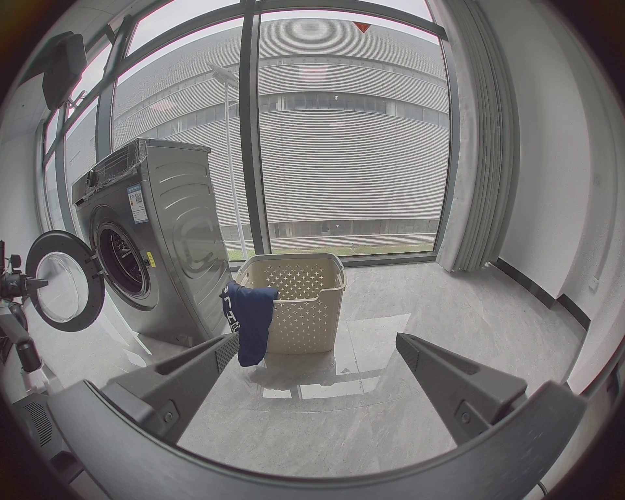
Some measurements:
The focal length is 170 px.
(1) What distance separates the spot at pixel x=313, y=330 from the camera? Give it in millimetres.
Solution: It's roughly 572 mm from the lens.
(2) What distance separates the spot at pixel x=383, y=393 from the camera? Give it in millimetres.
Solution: The depth is 462 mm.
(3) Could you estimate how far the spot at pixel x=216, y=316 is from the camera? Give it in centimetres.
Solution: It's roughly 69.0 cm from the lens.
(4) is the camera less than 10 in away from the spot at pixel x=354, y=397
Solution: no
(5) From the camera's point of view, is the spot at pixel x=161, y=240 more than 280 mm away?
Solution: yes
